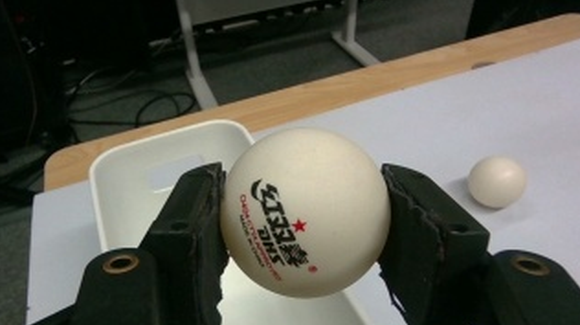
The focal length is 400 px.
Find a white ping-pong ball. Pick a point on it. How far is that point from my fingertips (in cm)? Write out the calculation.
Where the fingertips would meet: at (298, 211), depth: about 11.4 cm
White ping-pong ball: at (498, 175), depth: about 29.4 cm
Forward = object depth - fingertip depth = 29.4 - 11.4 = 18.0 cm
Right of the fingertips: about 16.4 cm
Down from the fingertips: about -1.4 cm
Total distance = sqrt(forward^2 + right^2 + down^2) = sqrt(18.0^2 + 16.4^2 + (-1.4)^2) = 24.4 cm
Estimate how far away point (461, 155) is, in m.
0.365
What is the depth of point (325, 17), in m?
2.198
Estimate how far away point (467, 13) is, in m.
2.128
